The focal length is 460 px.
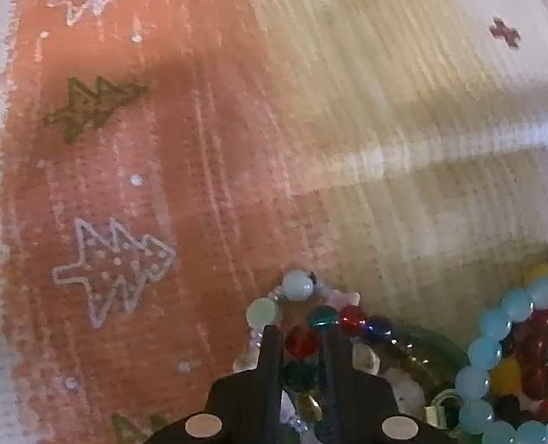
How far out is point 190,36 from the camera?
180mm

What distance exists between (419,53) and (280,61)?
0.06 meters

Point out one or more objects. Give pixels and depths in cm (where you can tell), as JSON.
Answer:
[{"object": "multicolored bead bracelet", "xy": [352, 321]}, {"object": "striped bedspread", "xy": [218, 38], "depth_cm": 18.1}]

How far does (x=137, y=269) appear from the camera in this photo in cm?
14.8

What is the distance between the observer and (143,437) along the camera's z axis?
0.422 feet

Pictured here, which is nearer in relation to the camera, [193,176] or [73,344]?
[73,344]

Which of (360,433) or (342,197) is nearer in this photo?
(360,433)

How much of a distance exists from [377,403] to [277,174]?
0.312 feet

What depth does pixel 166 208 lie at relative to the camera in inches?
6.11

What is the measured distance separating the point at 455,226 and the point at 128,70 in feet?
0.47

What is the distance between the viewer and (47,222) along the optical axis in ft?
0.49

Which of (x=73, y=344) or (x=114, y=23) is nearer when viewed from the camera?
(x=73, y=344)

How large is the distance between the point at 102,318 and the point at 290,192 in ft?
0.26

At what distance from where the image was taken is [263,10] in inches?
7.39

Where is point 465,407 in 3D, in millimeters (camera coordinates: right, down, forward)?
(61, 60, 129)

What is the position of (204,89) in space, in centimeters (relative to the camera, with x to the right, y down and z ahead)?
(-2.7, -5.1, 17.1)

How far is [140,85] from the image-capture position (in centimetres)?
17.0

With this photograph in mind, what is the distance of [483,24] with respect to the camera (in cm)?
19.5
